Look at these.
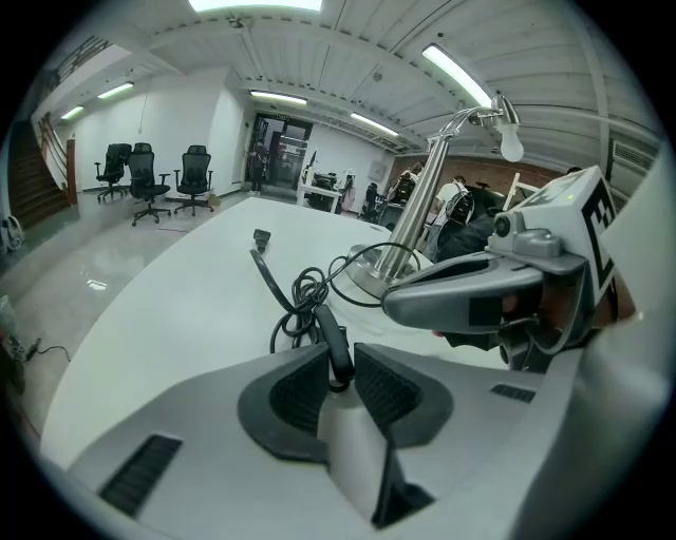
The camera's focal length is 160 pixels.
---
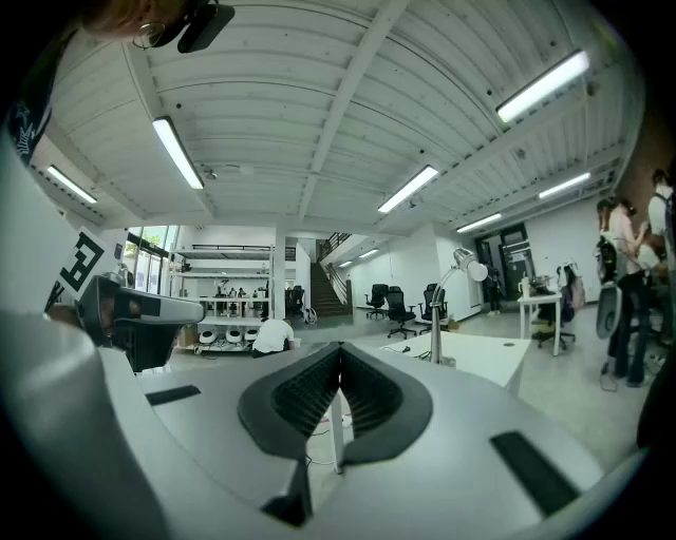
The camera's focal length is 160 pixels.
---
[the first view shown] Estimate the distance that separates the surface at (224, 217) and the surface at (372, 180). 5598 millimeters
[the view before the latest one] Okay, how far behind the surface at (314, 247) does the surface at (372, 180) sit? 4616 millimeters
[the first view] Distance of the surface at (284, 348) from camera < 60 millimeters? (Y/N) N
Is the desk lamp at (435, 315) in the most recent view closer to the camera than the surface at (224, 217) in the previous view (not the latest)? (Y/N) N
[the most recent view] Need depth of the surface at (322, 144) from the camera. 1580 millimeters
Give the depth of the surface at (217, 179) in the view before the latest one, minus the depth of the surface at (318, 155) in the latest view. 1010 millimeters
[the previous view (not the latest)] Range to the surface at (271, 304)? 160 millimeters
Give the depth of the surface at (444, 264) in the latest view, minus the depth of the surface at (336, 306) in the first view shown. 3579 millimeters
